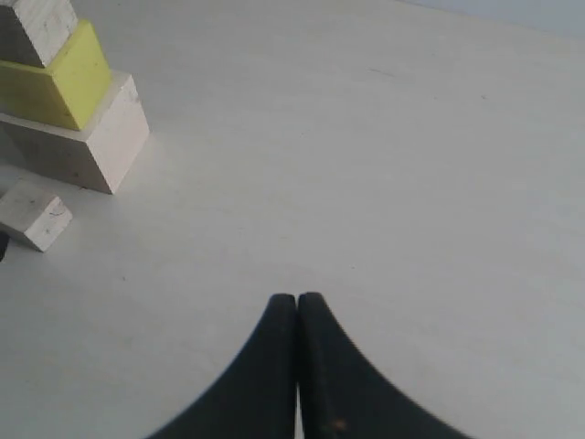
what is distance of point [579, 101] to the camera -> 52.6 cm
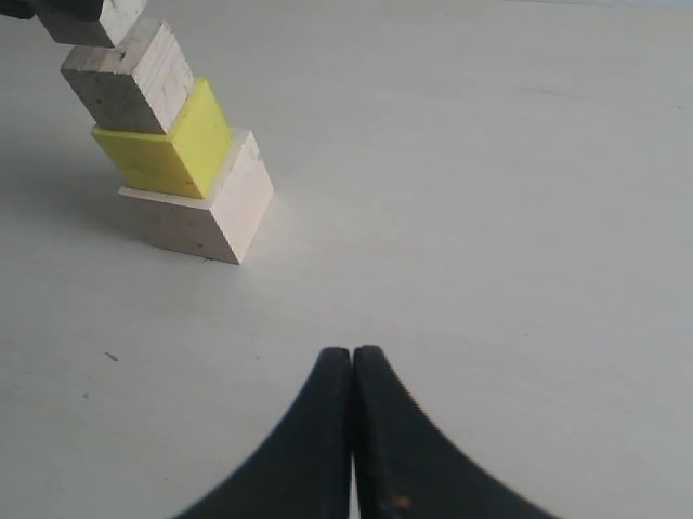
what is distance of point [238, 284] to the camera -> 44.0 cm
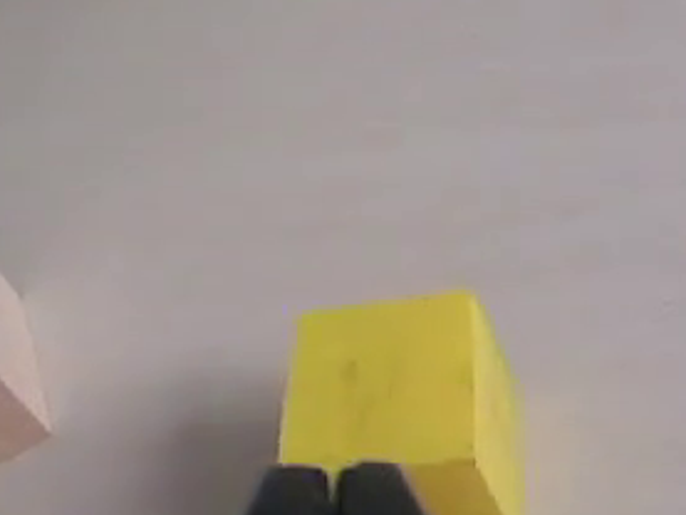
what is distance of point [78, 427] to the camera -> 48.3 cm
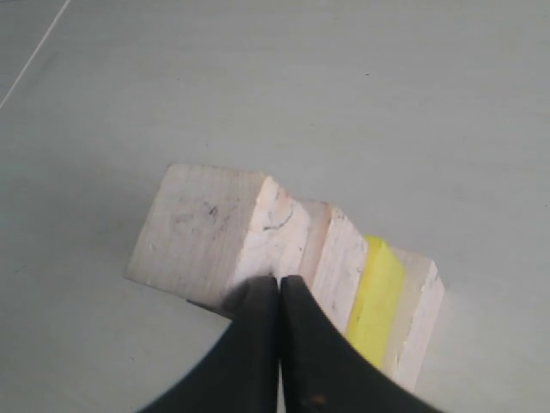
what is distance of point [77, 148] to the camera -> 57.3 cm
